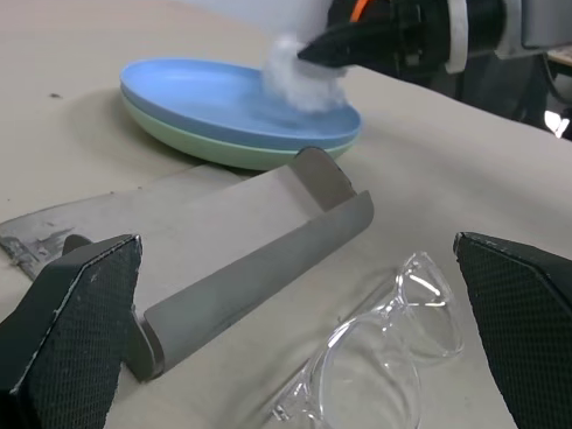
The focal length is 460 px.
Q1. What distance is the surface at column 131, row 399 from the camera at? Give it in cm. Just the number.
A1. 13.7

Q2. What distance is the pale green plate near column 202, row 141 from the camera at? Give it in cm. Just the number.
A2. 26.2

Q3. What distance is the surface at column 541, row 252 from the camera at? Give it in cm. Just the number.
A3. 8.2

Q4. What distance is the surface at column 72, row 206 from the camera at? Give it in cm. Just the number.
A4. 20.6

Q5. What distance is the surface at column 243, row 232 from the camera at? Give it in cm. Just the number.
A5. 21.5

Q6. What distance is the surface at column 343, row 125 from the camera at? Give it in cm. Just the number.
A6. 32.3

